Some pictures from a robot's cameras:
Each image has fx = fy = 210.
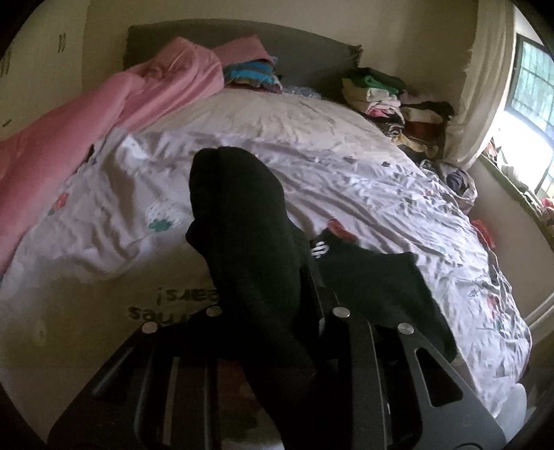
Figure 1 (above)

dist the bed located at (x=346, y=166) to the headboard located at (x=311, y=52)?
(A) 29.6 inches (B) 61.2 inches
(B)
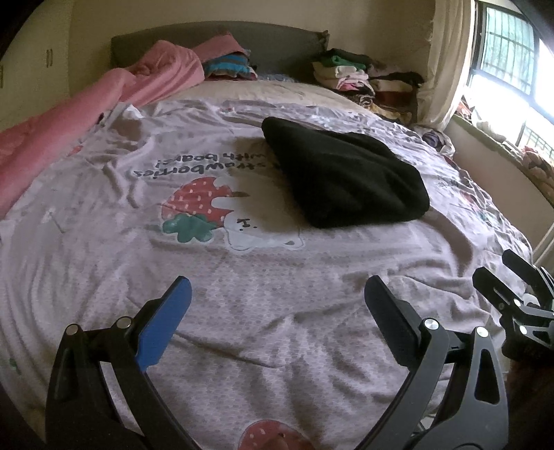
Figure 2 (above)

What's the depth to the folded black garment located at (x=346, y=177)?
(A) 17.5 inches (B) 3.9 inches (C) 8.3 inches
(C)
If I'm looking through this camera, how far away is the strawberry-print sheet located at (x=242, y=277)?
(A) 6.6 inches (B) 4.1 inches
(A)
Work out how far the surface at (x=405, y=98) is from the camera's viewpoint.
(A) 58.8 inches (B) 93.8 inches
(A)
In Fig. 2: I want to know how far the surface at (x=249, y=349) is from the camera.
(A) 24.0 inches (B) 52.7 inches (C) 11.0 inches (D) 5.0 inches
(D)
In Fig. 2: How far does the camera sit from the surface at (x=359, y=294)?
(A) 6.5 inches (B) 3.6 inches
(A)
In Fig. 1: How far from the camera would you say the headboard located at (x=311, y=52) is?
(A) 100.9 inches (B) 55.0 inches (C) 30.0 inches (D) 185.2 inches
(B)
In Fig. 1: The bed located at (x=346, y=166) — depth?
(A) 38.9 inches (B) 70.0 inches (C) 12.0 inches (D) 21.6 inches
(D)
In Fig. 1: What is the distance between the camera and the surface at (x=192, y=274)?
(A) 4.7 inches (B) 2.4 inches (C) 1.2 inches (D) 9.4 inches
(D)
